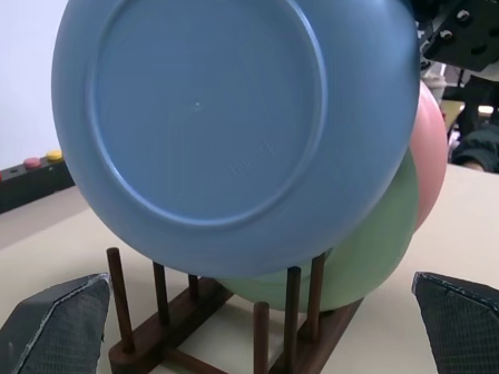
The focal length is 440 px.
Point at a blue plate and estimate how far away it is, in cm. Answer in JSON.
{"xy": [235, 115], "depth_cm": 18.6}
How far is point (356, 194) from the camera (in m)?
0.191
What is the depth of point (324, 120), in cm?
17.8
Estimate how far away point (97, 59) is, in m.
0.205
